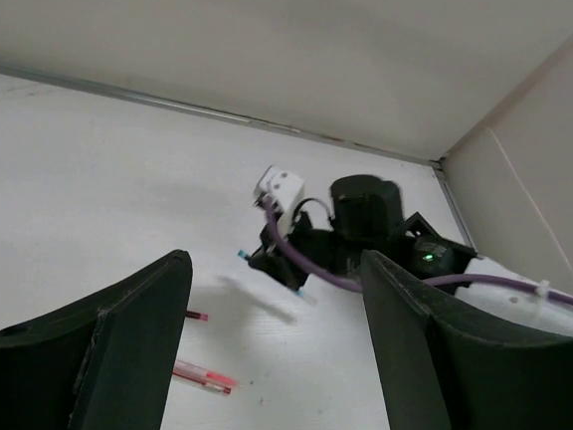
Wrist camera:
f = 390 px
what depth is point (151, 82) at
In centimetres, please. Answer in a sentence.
Along the camera's viewing axis, point (151, 82) is 70.5 centimetres out.
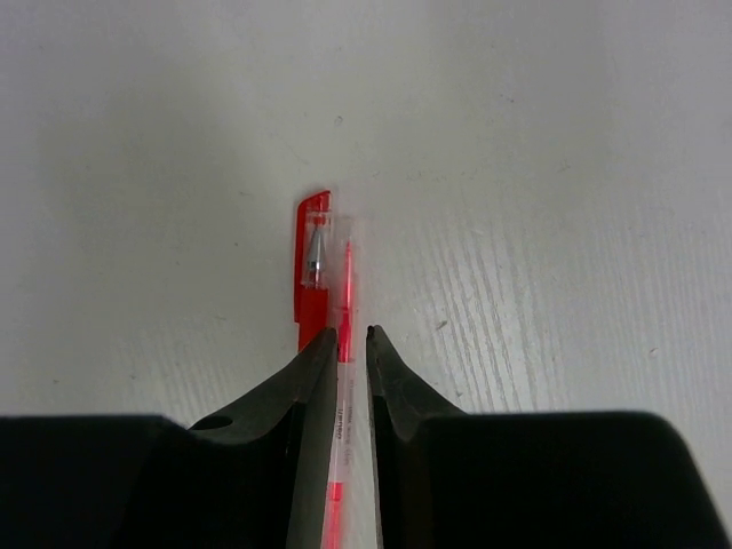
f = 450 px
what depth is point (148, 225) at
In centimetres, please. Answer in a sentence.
Along the camera's viewing axis, point (148, 225) is 16.9 centimetres out.
